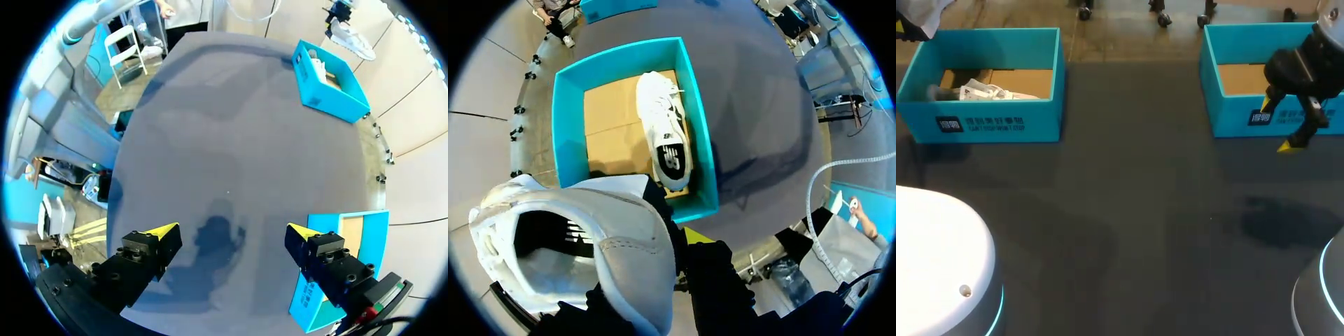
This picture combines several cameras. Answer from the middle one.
Prompt: How much distance separates the camera from the spot at (x=574, y=165), in mm? Use a full sentence.
Response: Seen from the camera, the spot at (x=574, y=165) lies at a depth of 292 millimetres.

Prompt: Say which is nearer to the lens: the spot at (x=702, y=112) or the spot at (x=775, y=217). Use a full sentence.
Response: Weighing the spot at (x=702, y=112) against the spot at (x=775, y=217) for camera distance, the nearer is the spot at (x=702, y=112).

Prompt: What distance separates the spot at (x=792, y=171) from the spot at (x=750, y=266), in mm? Use a full sentence.
Response: Measured in 3D, the distance from the spot at (x=792, y=171) to the spot at (x=750, y=266) is 1511 millimetres.

Prompt: distance the spot at (x=786, y=140) and the spot at (x=775, y=217)
Report lengths in mm. Use a full sentence.
Response: The vector from the spot at (x=786, y=140) to the spot at (x=775, y=217) has a length of 276 millimetres.

Prompt: Check whether the spot at (x=786, y=140) lies at a greater depth than the spot at (x=750, y=266).
Response: no

Prompt: Which one's further back, the spot at (x=653, y=104) or the spot at (x=792, y=171)? Use a full sentence.
Response: Checking the spot at (x=653, y=104) against the spot at (x=792, y=171), the farther from the camera turns out to be the spot at (x=792, y=171).

Prompt: The spot at (x=574, y=165) is how far from the spot at (x=653, y=104), in mm? Use a full sentence.
Response: distance from the spot at (x=653, y=104) to the spot at (x=574, y=165) is roughly 227 millimetres

